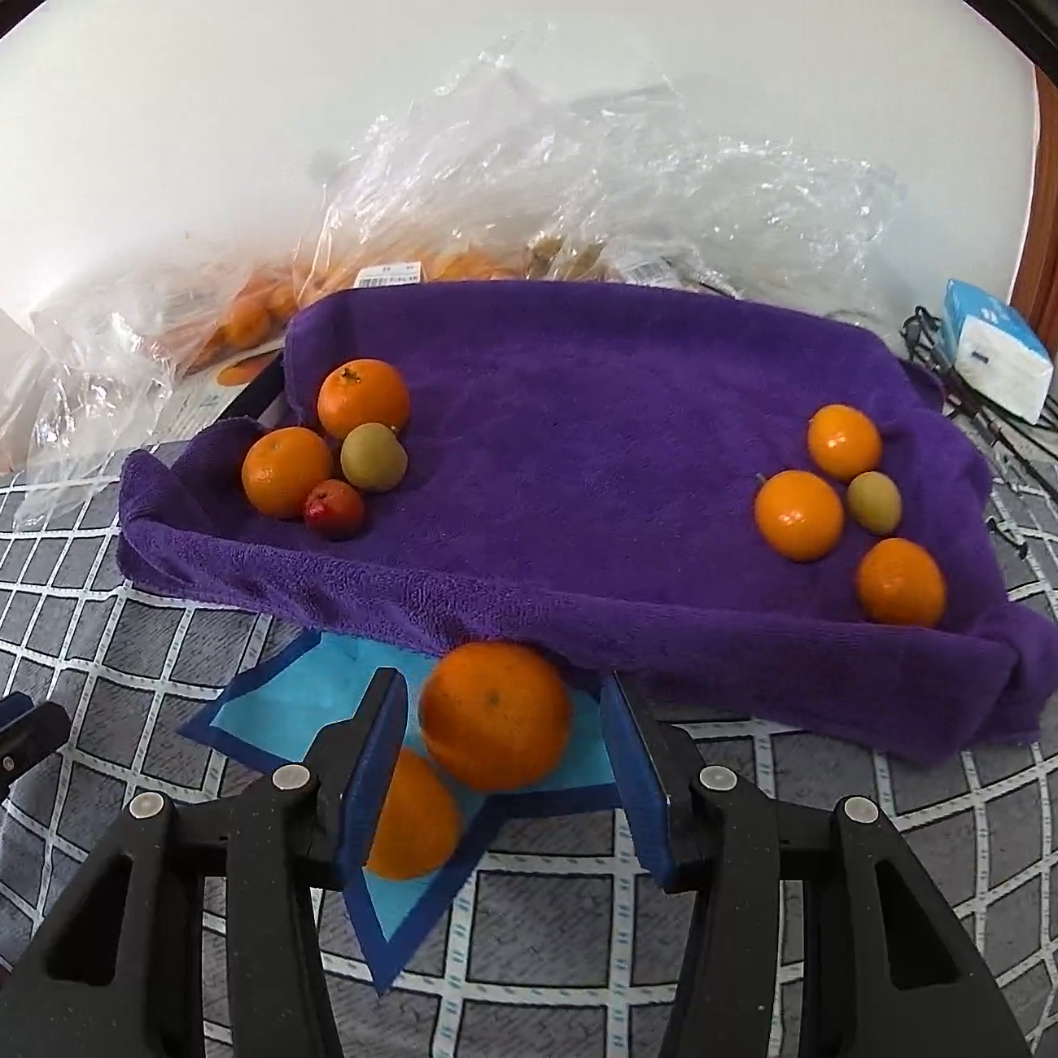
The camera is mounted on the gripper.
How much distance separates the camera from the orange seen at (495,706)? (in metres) It's about 0.117 metres away.
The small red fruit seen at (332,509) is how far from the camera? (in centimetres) I'd estimate 17.6 centimetres.
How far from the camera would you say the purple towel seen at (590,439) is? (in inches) 8.2 inches.
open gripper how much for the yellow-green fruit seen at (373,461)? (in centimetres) 2.5 centimetres
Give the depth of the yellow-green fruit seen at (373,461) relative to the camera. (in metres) It's roughly 0.185 metres from the lens.
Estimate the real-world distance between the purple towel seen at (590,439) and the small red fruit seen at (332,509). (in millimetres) Approximately 110 millimetres.
